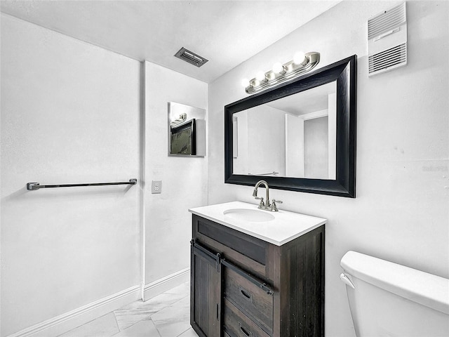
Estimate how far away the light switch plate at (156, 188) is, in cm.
183.7
